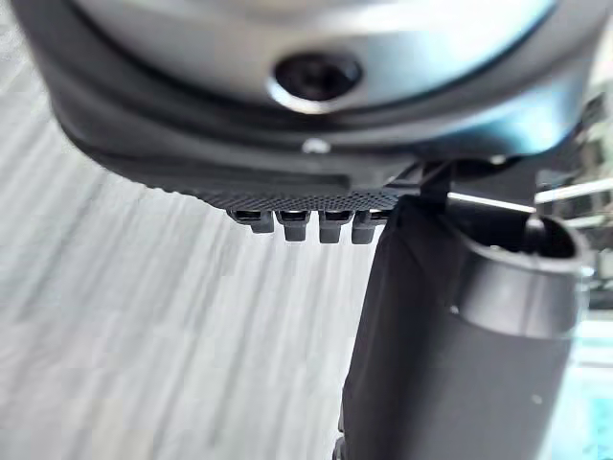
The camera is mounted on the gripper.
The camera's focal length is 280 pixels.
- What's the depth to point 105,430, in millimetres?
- It's about 569 mm away.
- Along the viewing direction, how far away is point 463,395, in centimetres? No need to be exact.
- It's about 5 cm away.
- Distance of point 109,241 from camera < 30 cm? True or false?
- false
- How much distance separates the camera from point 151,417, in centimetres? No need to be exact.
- I'd estimate 63 cm.
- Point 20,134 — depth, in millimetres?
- Around 510 mm.
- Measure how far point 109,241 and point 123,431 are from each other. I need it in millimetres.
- I get 392 mm.
